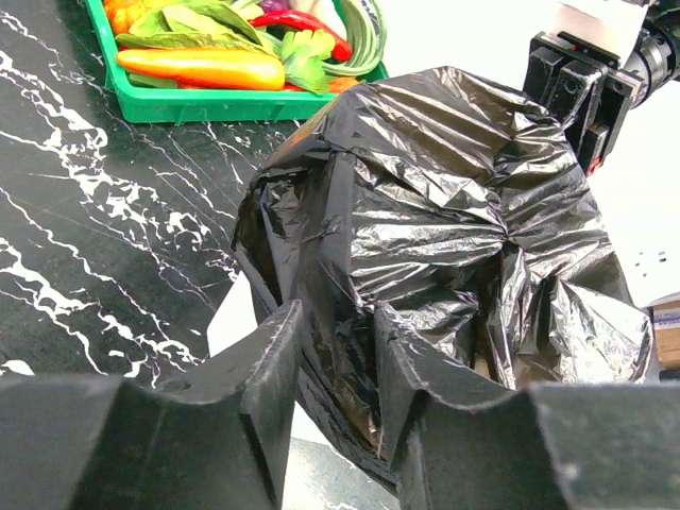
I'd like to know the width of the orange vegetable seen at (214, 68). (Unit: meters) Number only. 0.04
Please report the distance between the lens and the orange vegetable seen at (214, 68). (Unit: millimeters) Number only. 423
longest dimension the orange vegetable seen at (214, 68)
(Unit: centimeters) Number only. 17
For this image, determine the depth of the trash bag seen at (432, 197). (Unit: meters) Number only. 0.17
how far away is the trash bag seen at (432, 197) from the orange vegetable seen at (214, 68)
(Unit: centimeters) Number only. 35
